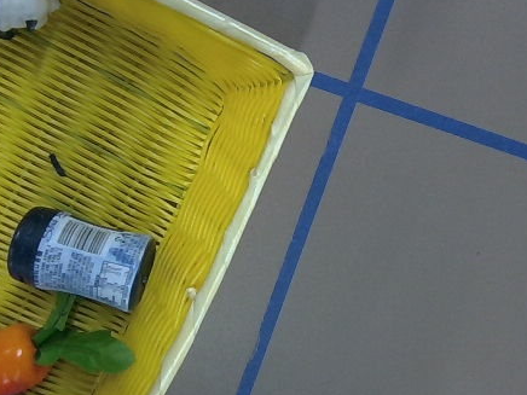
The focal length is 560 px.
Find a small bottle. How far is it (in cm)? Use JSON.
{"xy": [82, 259], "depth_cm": 32.9}
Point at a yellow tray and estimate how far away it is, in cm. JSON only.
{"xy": [252, 181], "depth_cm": 30.8}
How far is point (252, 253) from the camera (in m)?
0.390
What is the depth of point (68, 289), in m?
0.336
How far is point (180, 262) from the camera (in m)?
0.347
